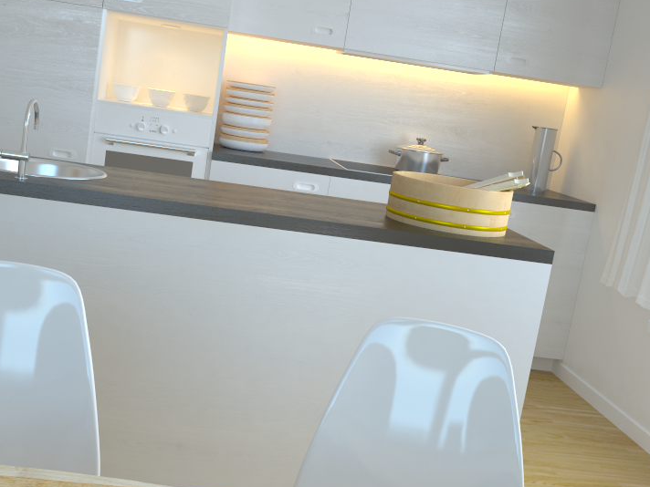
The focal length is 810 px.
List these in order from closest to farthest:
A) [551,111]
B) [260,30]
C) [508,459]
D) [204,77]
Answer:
1. [508,459]
2. [260,30]
3. [204,77]
4. [551,111]

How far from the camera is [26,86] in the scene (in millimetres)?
3749

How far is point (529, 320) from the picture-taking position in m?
2.39

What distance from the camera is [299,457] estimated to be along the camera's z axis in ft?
7.78

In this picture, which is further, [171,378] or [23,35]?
[23,35]

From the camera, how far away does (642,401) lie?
3664 millimetres

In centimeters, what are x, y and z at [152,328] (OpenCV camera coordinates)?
(-48, 24, 223)

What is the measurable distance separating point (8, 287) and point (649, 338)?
300cm

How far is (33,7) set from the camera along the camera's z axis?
3.69 metres

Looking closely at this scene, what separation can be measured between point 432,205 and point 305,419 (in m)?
0.73

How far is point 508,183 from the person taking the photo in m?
2.36

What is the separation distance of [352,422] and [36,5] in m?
2.95

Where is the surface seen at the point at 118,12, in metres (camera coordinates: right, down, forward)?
(-0.98, -1.10, 3.77)

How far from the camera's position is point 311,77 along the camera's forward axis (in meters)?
4.52

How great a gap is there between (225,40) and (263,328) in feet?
6.64

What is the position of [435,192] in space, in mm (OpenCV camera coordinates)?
(324, -149, 2390)

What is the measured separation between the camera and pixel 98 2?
373 centimetres

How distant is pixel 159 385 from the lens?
7.44ft

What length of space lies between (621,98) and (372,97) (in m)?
1.30

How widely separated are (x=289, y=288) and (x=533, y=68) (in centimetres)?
257

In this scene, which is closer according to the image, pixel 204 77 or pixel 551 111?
pixel 204 77

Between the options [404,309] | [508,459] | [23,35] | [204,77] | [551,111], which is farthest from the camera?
[551,111]

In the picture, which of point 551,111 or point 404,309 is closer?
point 404,309
